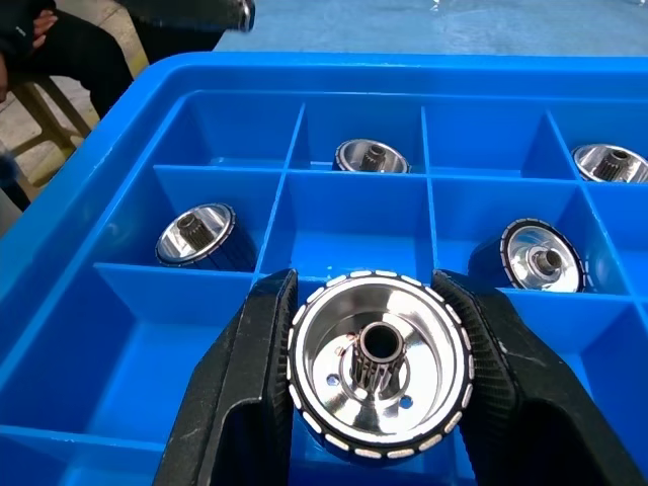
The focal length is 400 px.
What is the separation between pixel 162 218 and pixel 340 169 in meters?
0.078

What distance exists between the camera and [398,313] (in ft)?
0.279

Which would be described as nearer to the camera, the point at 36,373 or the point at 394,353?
the point at 394,353

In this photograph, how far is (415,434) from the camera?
0.067 metres

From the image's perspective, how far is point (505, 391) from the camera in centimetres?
6.3

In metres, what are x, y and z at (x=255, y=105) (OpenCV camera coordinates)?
(-0.030, -0.068, 0.189)

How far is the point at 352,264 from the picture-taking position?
0.542 ft

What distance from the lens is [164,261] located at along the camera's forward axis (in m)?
0.141

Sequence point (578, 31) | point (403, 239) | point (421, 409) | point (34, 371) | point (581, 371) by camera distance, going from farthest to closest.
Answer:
point (578, 31) > point (403, 239) > point (581, 371) > point (34, 371) > point (421, 409)

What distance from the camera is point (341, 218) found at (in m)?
0.168

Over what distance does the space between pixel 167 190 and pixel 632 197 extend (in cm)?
18.4

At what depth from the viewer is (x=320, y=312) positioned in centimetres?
8.1

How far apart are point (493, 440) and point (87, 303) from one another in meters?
0.119

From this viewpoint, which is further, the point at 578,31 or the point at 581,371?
the point at 578,31

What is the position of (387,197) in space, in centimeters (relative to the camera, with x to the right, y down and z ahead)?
(2.7, -2.0, 15.8)

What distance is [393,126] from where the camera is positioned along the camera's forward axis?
0.615 ft

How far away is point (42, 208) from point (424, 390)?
120mm

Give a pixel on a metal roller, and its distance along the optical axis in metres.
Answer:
(377, 370), 0.073 metres
